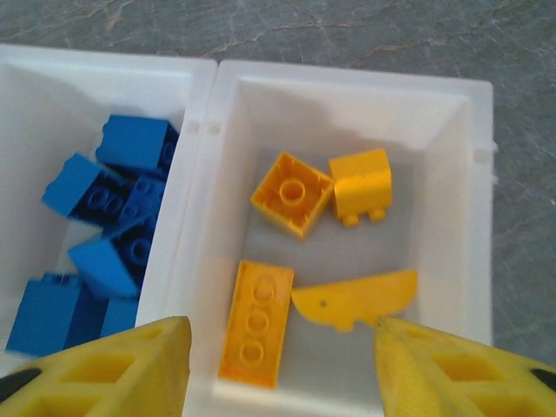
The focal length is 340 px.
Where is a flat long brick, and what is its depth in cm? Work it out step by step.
Pixel: (257, 322)
Edges: (247, 383), (266, 264)
Apparent span = √((266 − 247)² + (383 − 264)²) = 121 px
Actual span ≈ 6.4 cm
Depth = focal length × actual span / apparent span = 340 × 6.4 / 121 = 18.0 cm
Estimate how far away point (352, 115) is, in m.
0.163
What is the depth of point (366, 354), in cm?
19.0
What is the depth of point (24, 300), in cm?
18.1
